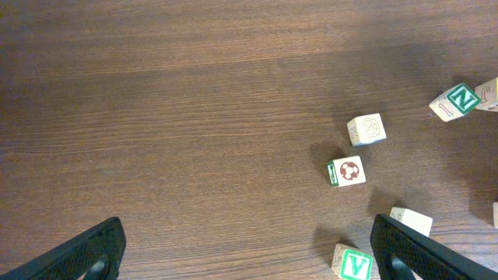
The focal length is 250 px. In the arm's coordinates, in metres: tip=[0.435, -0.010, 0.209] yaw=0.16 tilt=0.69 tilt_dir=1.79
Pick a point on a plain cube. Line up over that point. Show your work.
Plain cube: at (366, 127)
Where the gripper would land: (257, 209)
Error right in the image ≈ 0.125 m
Error up in the image ≈ 0.093 m
Image right, in the arm's axes = (cos(yaw), sin(yaw)) = (cos(0.16), sin(0.16)) = (0.987, 0.159)
Image up, in the arm's axes = (-sin(yaw), cos(yaw)) = (-0.159, 0.987)
Move = error right * image right + error up * image up = 0.125 * (0.987, 0.159) + 0.093 * (-0.159, 0.987) = (0.109, 0.112) m
New position = tip + move = (0.435, -0.010) + (0.109, 0.112) = (0.544, 0.102) m
Distance to move = sqrt(0.109^2 + 0.112^2) = 0.156 m
Lined up before moving (within 0.02 m)? 0.156 >= 0.02, so no
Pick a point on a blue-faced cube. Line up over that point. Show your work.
Blue-faced cube: at (459, 100)
Where the gripper would land: (257, 209)
Error right in the image ≈ 0.236 m
Error up in the image ≈ 0.126 m
Image right, in the arm's axes = (cos(yaw), sin(yaw)) = (cos(0.16), sin(0.16)) = (0.987, 0.159)
Image up, in the arm's axes = (-sin(yaw), cos(yaw)) = (-0.159, 0.987)
Move = error right * image right + error up * image up = 0.236 * (0.987, 0.159) + 0.126 * (-0.159, 0.987) = (0.213, 0.162) m
New position = tip + move = (0.435, -0.010) + (0.213, 0.162) = (0.648, 0.152) m
Distance to move = sqrt(0.213^2 + 0.162^2) = 0.268 m
Lined up before moving (within 0.02 m)? 0.268 >= 0.02, so no
